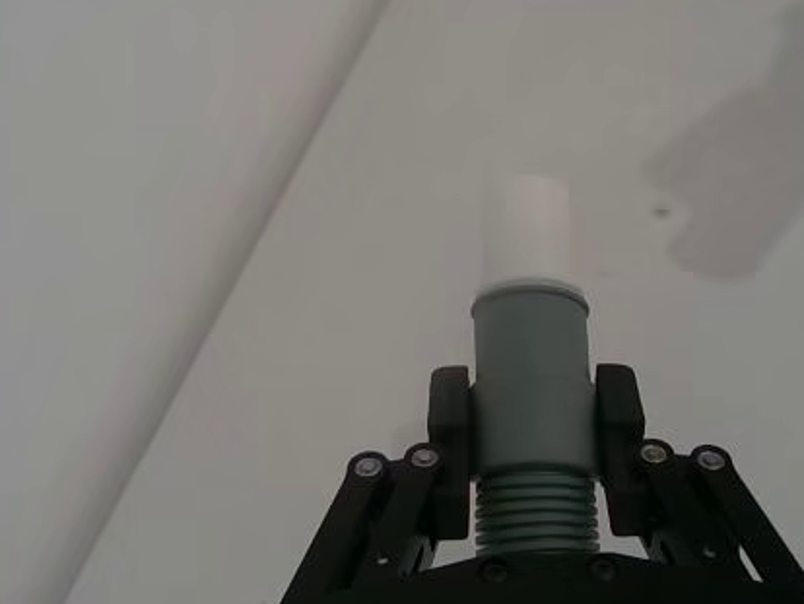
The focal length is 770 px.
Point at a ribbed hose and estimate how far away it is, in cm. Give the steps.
Location: (531, 511)
Opposite edges: (477, 512), (596, 508)
Apparent span = sqrt((596 - 477)^2 + (512 - 508)^2) = 119 px
Physical span: about 2.1 cm
Distance = focal length * physical span / apparent span = 770 * 2.1 / 119 = 13.6 cm
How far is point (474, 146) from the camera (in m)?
0.287
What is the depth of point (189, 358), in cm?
26.0
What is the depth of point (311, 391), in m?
0.244
